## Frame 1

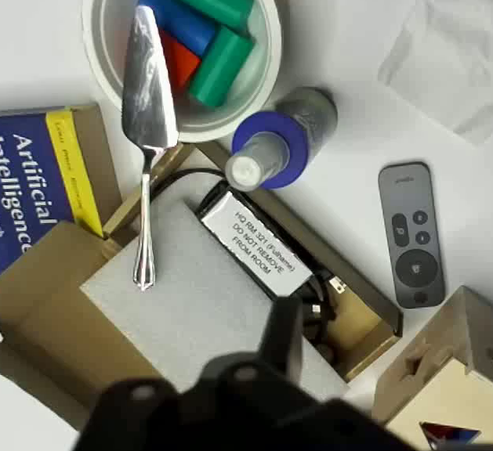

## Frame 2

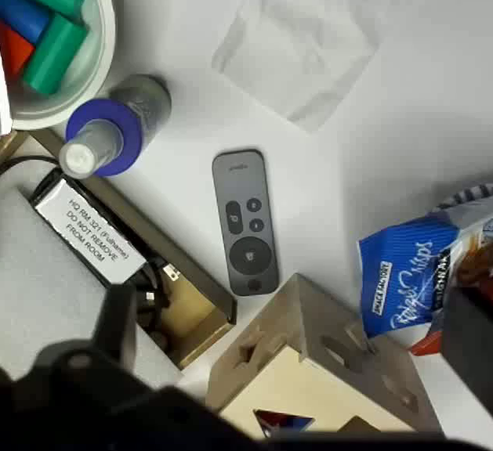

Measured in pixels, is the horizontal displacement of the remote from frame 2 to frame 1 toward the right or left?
right
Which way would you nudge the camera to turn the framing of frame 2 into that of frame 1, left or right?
left
